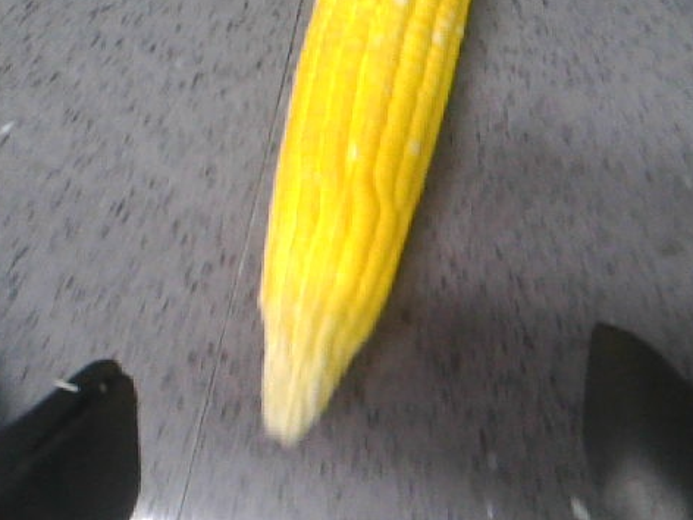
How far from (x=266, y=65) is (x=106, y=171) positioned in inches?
2.71

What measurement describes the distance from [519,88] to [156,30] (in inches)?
5.35

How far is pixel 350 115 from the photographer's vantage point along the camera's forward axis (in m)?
0.214

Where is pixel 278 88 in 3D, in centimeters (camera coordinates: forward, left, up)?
(26.1, 2.5, 6.3)

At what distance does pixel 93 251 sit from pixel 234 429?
0.254 feet

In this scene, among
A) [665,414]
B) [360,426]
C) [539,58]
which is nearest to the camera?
[665,414]

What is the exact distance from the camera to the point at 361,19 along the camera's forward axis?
0.717 feet

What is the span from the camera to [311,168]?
0.701 feet

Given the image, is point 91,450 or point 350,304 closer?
point 91,450

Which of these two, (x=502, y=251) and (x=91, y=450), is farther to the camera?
(x=502, y=251)

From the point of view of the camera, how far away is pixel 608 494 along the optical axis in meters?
0.113

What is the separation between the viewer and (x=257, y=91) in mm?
261

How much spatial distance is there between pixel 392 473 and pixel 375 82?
12.3cm

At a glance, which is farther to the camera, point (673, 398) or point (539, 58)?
point (539, 58)

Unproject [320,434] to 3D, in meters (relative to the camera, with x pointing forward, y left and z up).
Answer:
(0.239, 0.008, -0.056)

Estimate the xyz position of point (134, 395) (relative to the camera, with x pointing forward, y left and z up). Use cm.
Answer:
(11.8, 3.4, -2.1)

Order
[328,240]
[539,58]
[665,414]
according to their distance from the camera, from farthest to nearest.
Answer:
1. [539,58]
2. [328,240]
3. [665,414]

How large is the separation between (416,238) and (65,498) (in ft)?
0.563

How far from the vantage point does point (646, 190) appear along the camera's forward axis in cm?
25.2

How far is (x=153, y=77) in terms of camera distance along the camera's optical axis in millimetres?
263

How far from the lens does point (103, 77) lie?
0.263m

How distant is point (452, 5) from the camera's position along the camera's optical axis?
0.226 metres

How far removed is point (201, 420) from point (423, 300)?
8.3 centimetres
